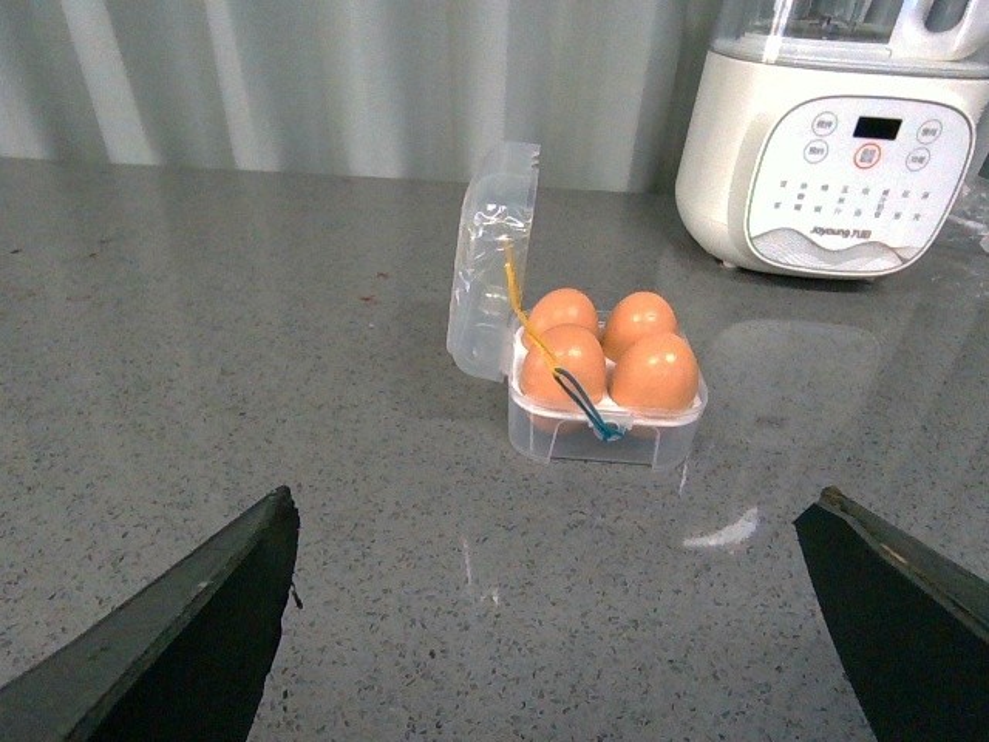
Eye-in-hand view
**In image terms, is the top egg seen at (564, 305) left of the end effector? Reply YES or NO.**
NO

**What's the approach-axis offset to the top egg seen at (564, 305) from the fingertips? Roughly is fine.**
~23 cm

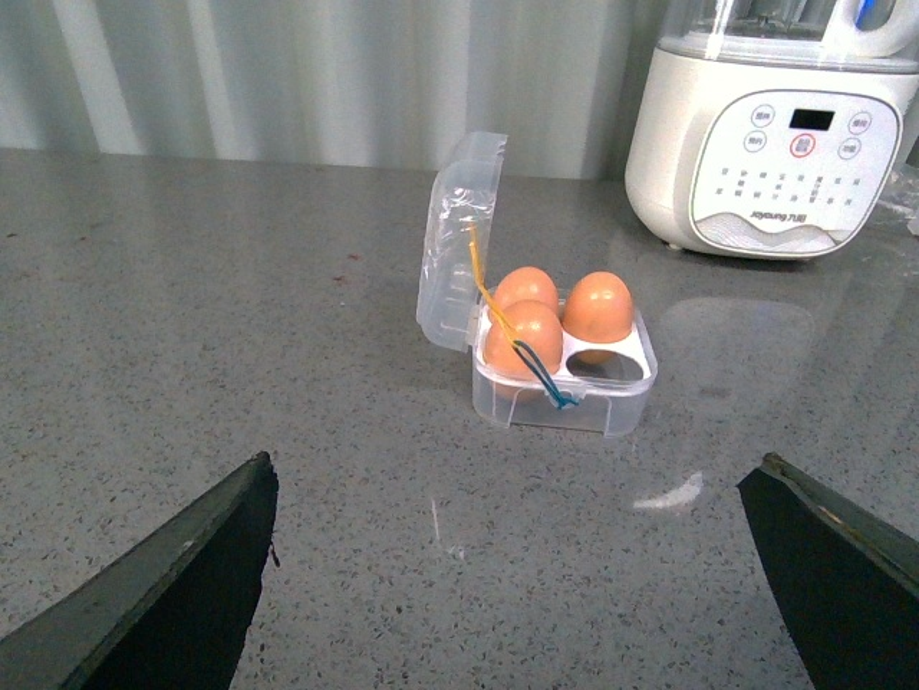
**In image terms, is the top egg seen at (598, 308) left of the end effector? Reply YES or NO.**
NO

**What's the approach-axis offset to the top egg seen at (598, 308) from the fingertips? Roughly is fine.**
~22 cm

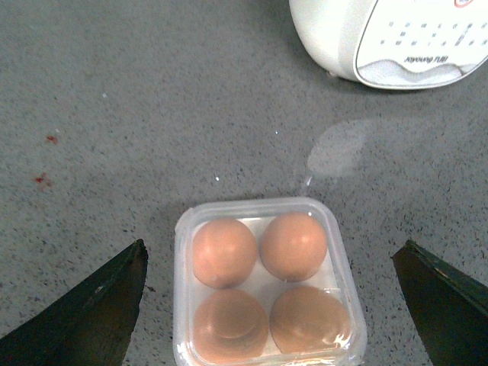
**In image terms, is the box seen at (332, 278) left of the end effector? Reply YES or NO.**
NO

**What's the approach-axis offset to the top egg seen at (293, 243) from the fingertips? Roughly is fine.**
~6 cm

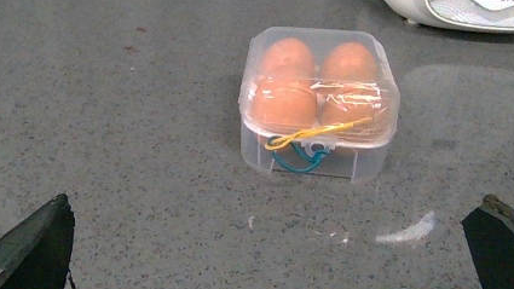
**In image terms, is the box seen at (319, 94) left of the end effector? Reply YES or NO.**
NO

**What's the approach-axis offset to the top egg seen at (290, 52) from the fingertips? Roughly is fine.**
~24 cm

